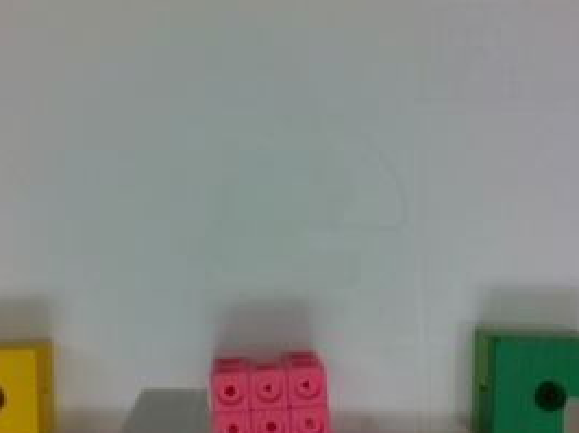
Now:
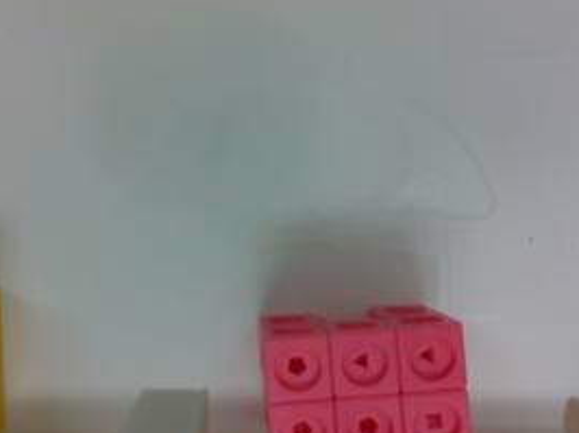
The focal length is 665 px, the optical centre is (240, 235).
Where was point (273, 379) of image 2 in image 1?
[216, 398]
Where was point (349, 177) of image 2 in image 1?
[268, 273]
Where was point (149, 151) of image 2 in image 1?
[145, 256]
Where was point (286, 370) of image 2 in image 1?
[223, 393]
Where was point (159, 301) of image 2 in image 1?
[151, 349]
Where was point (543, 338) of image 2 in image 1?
[388, 373]
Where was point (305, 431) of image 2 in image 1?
[235, 429]
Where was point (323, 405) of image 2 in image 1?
[245, 414]
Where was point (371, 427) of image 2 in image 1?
[273, 427]
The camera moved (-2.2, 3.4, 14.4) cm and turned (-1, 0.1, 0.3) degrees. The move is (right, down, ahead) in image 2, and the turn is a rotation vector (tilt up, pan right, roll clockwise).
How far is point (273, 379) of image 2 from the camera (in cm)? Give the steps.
Same point in image 1: (216, 398)
Lens distortion: small
Corrected for the turn = (216, 398) rotated by (1, -0.1, -0.3) degrees = (216, 386)
Disparity in x = 216 − 273 = -57 px
Pixels from centre = 216 − 240 = -24 px
Depth = (focal length × move right − pixels from centre × move ahead) / disparity = (665 × (-2.2) − (-24) × 14.4) / (-57) = (-1463 − (-345.6)) / (-57) = -1117.4 / (-57) = 19.6 cm
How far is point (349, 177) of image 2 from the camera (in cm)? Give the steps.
Same point in image 1: (268, 273)
Lens distortion: small
Corrected for the turn = (268, 273) rotated by (1, -0.1, -0.3) degrees = (267, 261)
Disparity in y = 261 − 177 = 84 px
Pixels from centre = 261 − 235 = 26 px
Depth = (focal length × move down − pixels from centre × move ahead) / disparity = (665 × 3.4 − 26 × 14.4) / 84 = (2261 − 374.4) / 84 = 1886.6 / 84 = 22.5 cm
